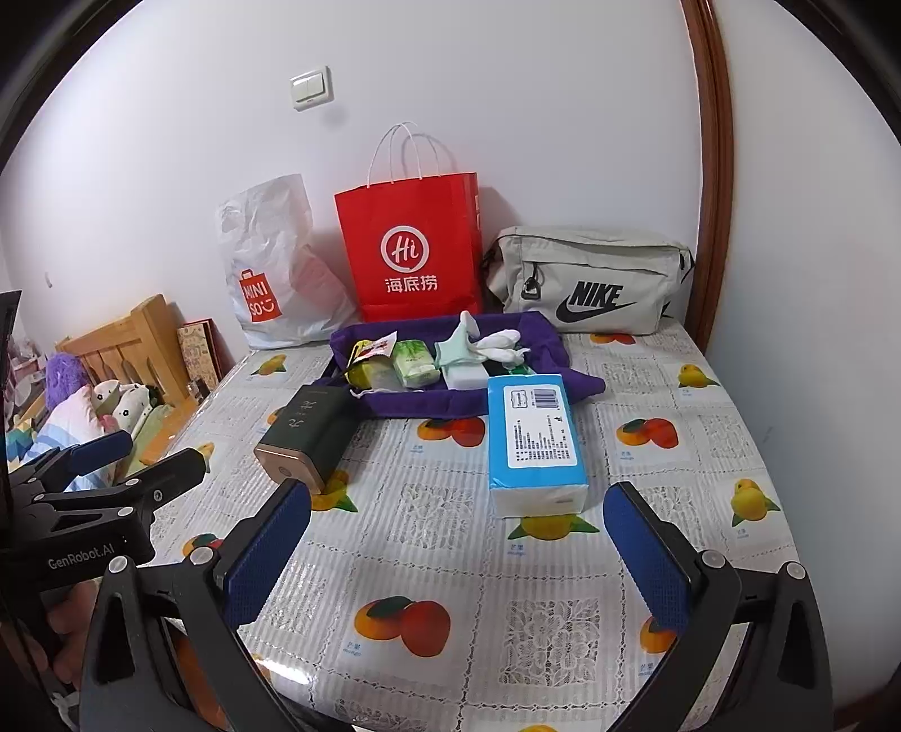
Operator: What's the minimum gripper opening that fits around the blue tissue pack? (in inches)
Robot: 3.5
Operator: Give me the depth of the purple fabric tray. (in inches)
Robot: 16.9
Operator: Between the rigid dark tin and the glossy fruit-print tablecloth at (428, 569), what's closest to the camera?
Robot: glossy fruit-print tablecloth
